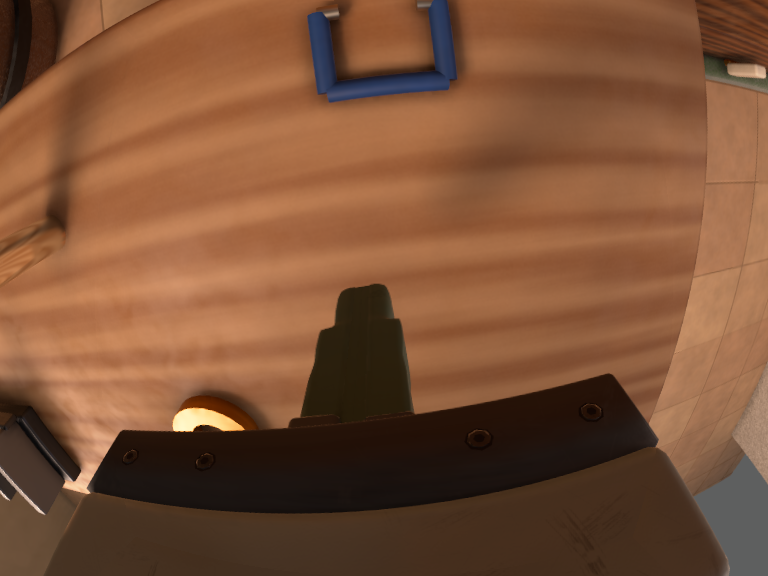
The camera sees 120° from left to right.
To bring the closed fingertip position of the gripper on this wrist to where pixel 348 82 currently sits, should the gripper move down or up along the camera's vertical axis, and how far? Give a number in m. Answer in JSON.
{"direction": "up", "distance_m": 0.101}

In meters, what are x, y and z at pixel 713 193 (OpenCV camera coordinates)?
(1.226, -0.352, 0.949)

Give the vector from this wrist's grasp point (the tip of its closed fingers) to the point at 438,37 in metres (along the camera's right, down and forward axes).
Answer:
(0.032, -0.121, -0.013)

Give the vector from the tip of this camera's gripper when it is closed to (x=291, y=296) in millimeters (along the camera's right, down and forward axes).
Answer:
(-46, -3, 53)

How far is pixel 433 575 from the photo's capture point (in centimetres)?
3.6

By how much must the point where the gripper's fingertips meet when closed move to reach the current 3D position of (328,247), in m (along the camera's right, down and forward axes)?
(-0.022, -0.029, 0.041)

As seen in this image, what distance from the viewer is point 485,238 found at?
192mm

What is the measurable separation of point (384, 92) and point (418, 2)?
0.156ft

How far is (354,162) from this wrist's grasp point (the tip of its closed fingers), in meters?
0.073

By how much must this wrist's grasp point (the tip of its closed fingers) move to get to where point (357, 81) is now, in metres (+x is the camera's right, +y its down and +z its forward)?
(-0.005, -0.101, -0.004)

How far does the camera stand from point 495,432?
56 millimetres

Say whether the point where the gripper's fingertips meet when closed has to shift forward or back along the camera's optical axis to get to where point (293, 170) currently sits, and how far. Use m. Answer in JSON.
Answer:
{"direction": "forward", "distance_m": 0.022}

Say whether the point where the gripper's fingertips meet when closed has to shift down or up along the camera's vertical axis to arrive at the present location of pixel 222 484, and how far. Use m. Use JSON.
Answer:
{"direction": "down", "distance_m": 0.027}

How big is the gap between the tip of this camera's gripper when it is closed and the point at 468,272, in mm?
74

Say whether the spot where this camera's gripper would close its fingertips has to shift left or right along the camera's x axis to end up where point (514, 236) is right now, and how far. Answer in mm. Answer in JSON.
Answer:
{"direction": "right", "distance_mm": 78}

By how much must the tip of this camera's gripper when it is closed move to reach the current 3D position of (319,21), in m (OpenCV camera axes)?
(-0.022, -0.128, -0.018)

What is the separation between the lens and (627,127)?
16.3 cm

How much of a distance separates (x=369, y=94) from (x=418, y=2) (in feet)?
0.168

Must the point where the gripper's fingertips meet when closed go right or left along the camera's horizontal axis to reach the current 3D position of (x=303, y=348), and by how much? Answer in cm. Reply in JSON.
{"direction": "left", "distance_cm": 4.3}

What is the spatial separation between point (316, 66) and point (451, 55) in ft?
0.202
